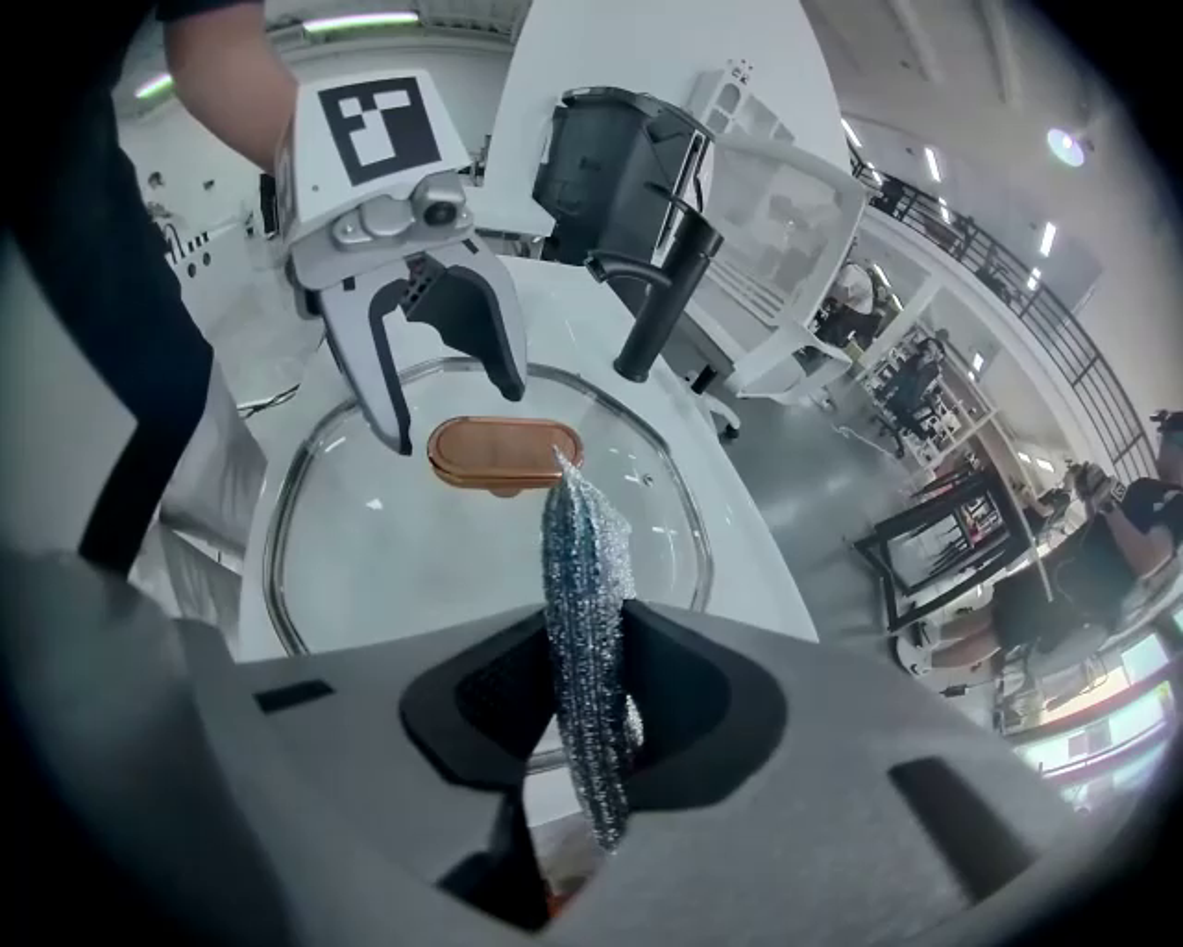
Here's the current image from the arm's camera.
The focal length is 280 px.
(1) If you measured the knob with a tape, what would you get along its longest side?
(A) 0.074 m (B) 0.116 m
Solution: A
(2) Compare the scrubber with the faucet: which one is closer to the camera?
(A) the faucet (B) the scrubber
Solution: B
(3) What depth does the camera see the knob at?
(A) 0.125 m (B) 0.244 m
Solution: A
